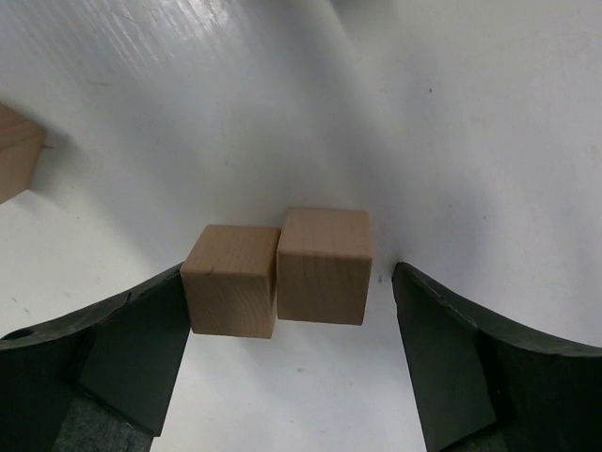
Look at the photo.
If a tool sweeps the cube @ (22, 137) leftward in the camera image, does the cube @ (22, 137) get closer to the block @ (324, 247)?

no

If the cube @ (22, 137) must leave the photo by the nearest side, which way does it travel, right or left?

left

